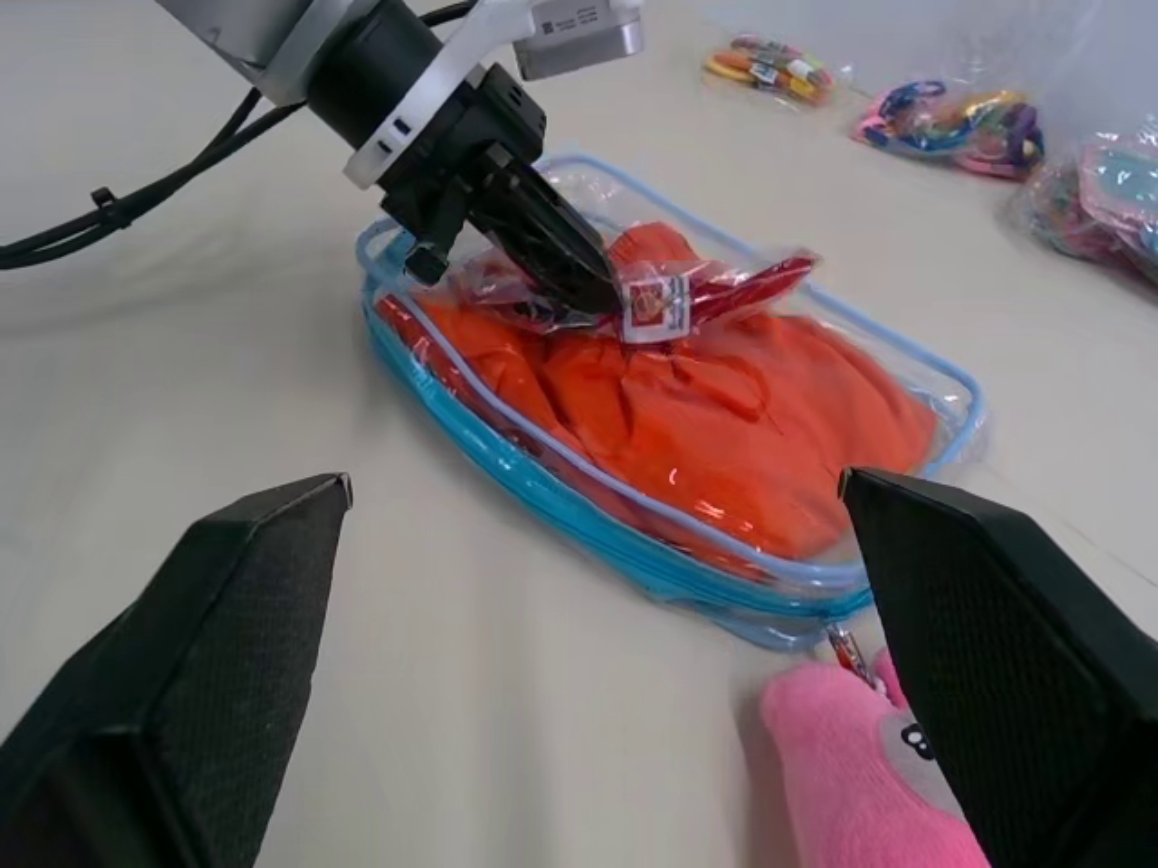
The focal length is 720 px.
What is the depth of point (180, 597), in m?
0.063
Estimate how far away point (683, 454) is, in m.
0.251
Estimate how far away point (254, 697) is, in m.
0.070
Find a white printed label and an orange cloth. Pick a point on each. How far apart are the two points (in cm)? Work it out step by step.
White printed label: pixel (657, 302), depth ~ 28.7 cm
Orange cloth: pixel (737, 420), depth ~ 27.1 cm
Gap across the image ~ 5.5 cm
Depth gap = 28.7 - 27.1 = 1.6 cm
Total distance = sqrt(gap across the image**2 + depth gap**2) = sqrt(5.5**2 + 1.6**2) = 5.7 cm
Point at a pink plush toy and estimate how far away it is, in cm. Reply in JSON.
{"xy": [871, 796], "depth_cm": 16.3}
